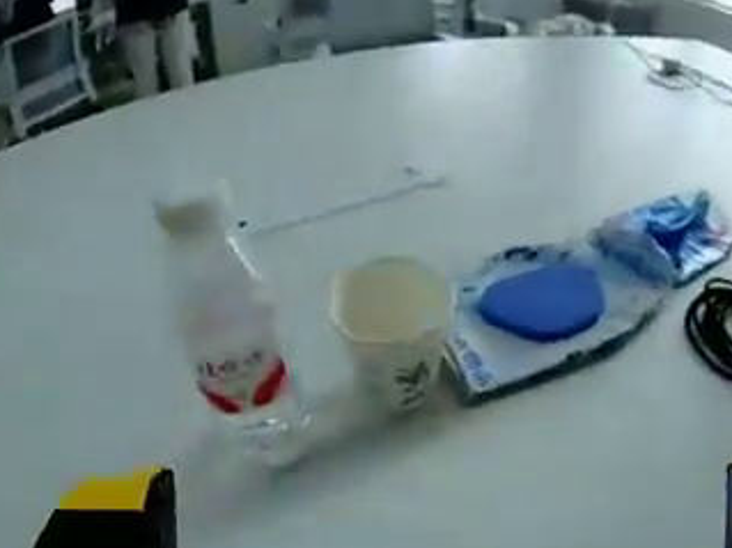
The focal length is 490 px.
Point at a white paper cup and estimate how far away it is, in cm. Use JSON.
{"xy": [386, 303], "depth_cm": 29.3}
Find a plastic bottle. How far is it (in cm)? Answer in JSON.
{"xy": [219, 292], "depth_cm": 18.4}
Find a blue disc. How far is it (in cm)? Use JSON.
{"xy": [551, 303], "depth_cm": 36.9}
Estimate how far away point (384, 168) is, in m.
0.56
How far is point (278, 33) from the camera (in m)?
2.09
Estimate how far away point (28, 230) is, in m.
0.45
